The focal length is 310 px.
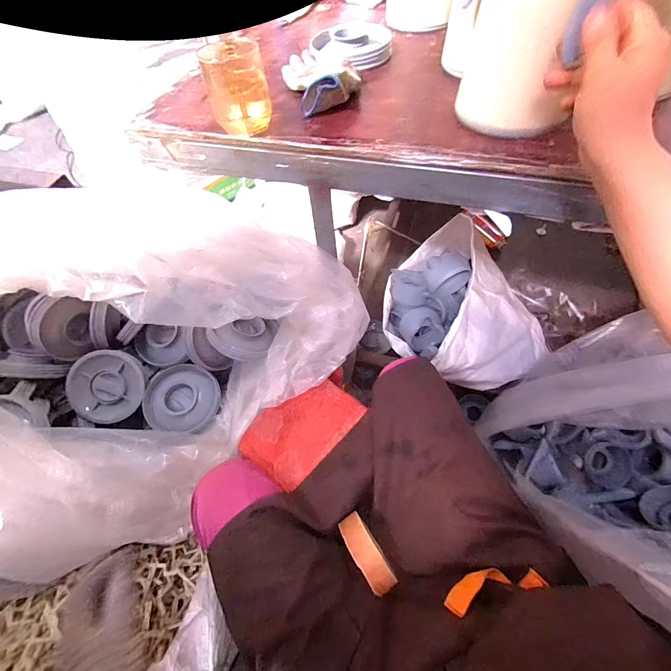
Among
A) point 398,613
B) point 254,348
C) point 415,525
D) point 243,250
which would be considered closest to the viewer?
point 398,613

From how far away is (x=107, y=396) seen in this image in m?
0.594

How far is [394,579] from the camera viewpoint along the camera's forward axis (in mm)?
399

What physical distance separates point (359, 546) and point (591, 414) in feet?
1.617

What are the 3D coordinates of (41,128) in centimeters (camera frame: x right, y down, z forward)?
(-183.4, -129.5, 192.4)

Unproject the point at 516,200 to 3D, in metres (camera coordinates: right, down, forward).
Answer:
(0.231, -0.172, 0.392)

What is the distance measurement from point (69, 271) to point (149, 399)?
0.259m

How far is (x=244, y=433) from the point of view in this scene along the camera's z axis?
0.535m

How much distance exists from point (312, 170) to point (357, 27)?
309 millimetres

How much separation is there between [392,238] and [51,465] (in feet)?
3.876

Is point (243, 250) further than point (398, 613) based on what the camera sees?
Yes

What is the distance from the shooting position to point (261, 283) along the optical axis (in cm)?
53.2

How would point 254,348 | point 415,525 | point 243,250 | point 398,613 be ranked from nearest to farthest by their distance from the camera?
point 398,613, point 415,525, point 243,250, point 254,348

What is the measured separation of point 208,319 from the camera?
517mm

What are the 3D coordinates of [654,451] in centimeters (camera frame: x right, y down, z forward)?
(66.6, 24.1, 64.3)

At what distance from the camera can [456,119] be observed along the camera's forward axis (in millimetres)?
414

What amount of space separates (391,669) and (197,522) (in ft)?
0.981

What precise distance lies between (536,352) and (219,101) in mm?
806

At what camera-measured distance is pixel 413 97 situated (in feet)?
1.520

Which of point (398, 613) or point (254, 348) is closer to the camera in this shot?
point (398, 613)

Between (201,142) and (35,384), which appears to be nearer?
(201,142)

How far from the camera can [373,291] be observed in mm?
1112

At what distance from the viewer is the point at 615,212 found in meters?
0.273
